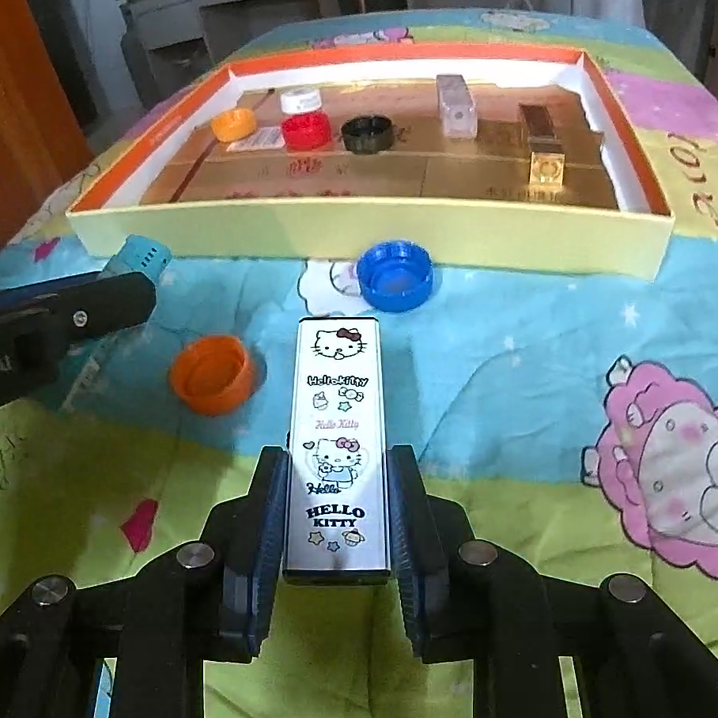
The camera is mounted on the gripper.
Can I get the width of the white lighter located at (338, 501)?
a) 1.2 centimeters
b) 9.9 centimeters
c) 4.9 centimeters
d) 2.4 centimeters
d
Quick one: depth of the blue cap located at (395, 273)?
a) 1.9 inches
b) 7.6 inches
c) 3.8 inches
b
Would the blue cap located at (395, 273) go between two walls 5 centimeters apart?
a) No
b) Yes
b
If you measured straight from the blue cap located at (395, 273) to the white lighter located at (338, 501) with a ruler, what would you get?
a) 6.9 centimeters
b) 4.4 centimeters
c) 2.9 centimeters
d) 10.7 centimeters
d
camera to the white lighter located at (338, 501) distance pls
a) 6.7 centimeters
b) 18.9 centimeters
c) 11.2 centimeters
c
